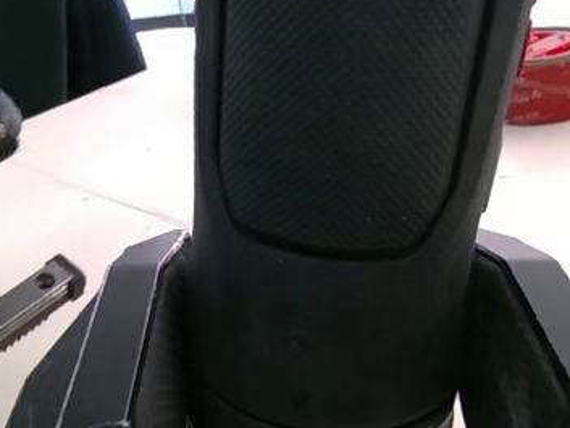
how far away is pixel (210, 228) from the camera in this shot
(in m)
0.072 meters
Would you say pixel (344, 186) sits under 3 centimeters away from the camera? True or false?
false
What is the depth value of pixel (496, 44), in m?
0.063 meters
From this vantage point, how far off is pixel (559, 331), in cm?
6.5 centimeters
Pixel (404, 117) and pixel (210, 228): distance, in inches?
1.0 inches
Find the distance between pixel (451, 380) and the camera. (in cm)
8.0 centimeters
